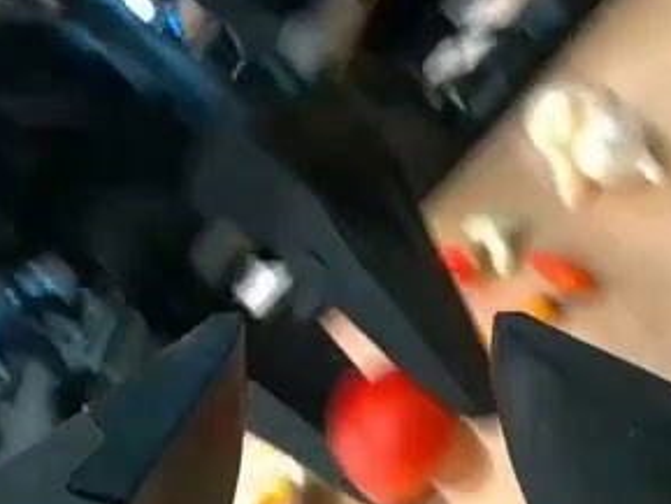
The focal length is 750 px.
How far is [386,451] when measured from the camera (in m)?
0.146

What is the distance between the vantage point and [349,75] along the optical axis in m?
0.179

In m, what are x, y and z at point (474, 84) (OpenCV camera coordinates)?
(0.098, -0.119, 0.530)

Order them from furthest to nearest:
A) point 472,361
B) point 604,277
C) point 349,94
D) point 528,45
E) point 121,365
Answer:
point 528,45 > point 604,277 > point 121,365 > point 349,94 > point 472,361

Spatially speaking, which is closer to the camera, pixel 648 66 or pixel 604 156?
pixel 604 156

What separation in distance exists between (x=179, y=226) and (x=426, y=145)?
0.357 meters

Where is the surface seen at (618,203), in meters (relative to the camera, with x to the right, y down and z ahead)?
(0.142, -0.025, 0.381)

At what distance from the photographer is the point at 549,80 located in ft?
1.629

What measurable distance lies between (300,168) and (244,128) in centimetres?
1.5

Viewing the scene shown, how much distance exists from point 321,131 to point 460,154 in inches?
14.80

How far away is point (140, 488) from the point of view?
58 millimetres

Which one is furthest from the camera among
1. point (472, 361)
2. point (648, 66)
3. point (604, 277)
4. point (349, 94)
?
point (648, 66)

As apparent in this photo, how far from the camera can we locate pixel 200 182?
163mm

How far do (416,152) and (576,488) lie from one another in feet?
1.509

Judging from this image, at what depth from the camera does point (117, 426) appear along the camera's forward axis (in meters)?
0.067

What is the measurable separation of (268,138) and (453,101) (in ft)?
1.316

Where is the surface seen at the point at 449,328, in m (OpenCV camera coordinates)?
(0.023, 0.015, 0.156)

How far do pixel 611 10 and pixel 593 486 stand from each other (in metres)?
0.461

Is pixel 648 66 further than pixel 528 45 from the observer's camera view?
No

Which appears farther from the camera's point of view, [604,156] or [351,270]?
[604,156]

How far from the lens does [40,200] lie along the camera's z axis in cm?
17.4

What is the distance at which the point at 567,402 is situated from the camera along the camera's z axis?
7.9cm

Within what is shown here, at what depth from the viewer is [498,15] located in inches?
23.00
